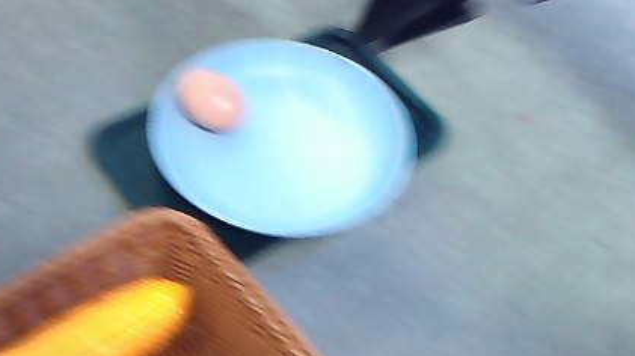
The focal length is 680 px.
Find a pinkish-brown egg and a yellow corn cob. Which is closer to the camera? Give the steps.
Pinkish-brown egg: at (210, 98), depth ≈ 54.7 cm
Yellow corn cob: at (80, 353), depth ≈ 40.0 cm
Comparison: 40.0 < 54.7
Answer: yellow corn cob
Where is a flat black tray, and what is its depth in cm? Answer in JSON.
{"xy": [119, 147], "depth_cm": 55.6}
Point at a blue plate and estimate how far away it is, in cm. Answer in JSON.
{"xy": [308, 153], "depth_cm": 57.6}
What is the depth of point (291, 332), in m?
0.42
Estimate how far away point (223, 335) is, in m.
0.45
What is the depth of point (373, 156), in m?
0.58
